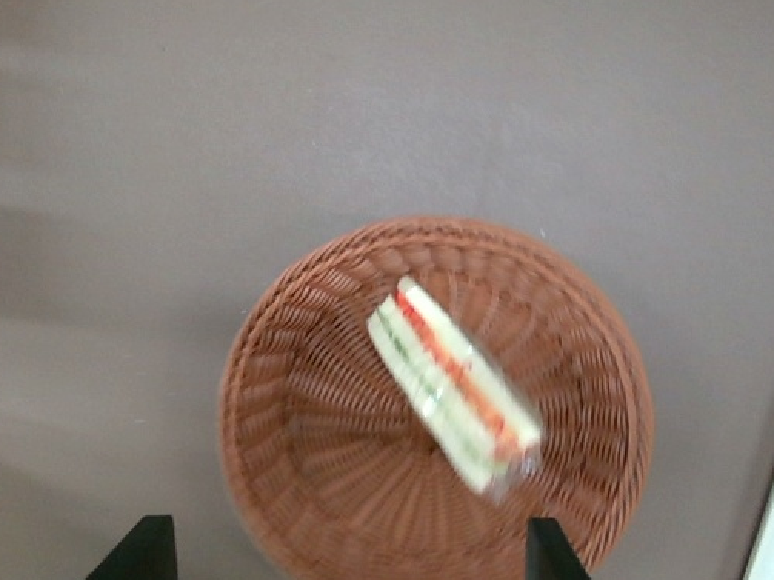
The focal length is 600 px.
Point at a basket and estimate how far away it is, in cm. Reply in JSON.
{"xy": [350, 496], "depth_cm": 46.3}
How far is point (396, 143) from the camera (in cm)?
42.7
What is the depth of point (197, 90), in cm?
43.0
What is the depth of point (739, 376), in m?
0.437
